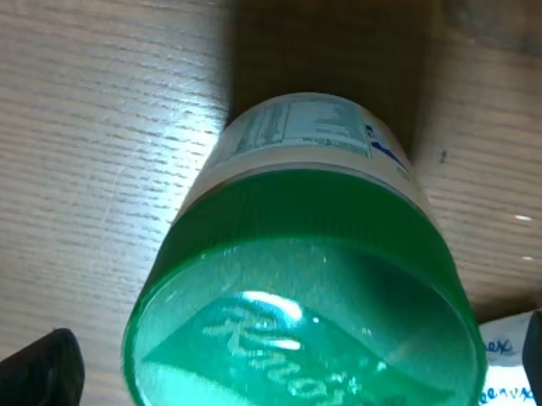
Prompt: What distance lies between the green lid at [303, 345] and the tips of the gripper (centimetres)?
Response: Distance from the claw tips to the green lid at [303, 345] is estimated at 1.6 centimetres.

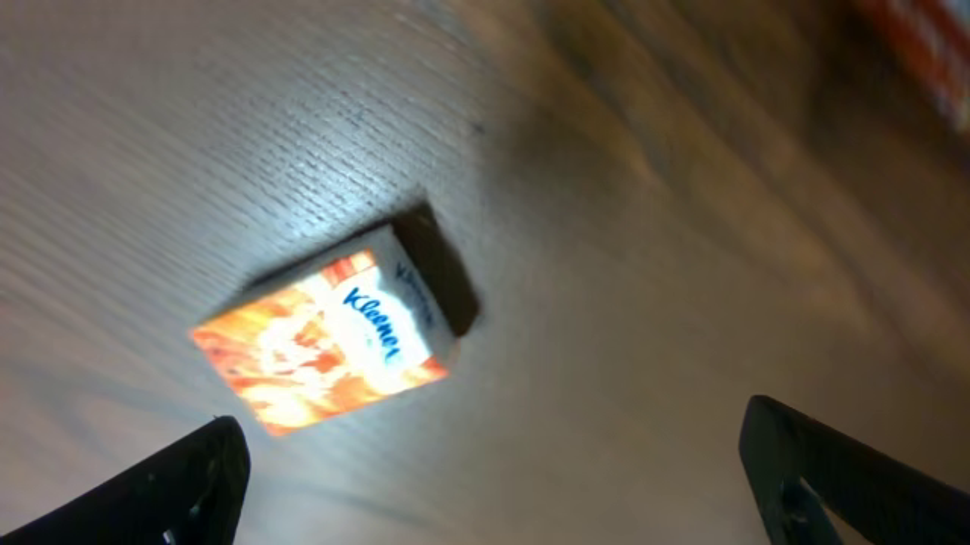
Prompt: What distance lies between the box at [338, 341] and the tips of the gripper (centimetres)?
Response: Distance from the claw tips to the box at [338, 341] is estimated at 7.8 centimetres.

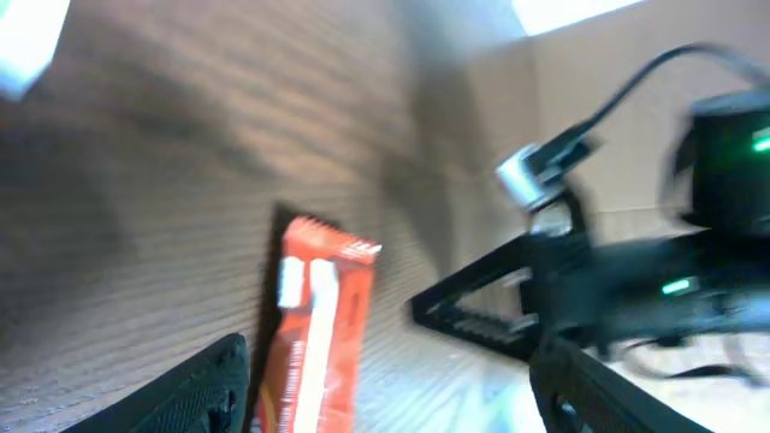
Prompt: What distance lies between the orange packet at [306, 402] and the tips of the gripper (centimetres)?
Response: Distance from the claw tips to the orange packet at [306, 402] is estimated at 8.3 centimetres.

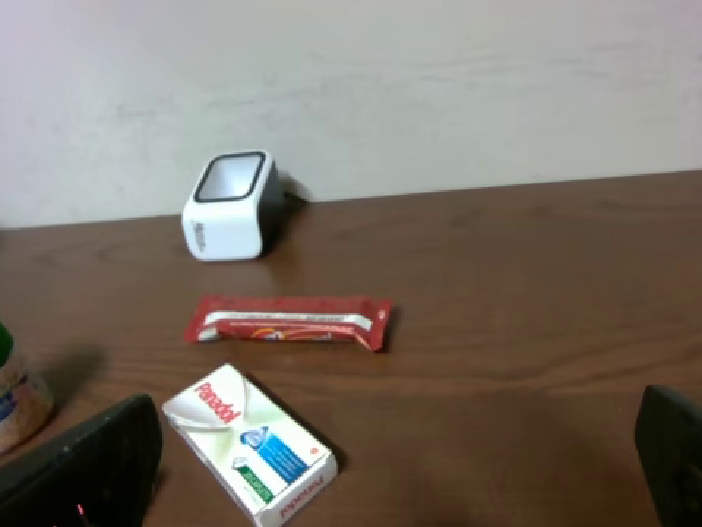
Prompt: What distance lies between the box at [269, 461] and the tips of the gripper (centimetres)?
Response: Distance from the claw tips to the box at [269, 461] is estimated at 19.6 centimetres.

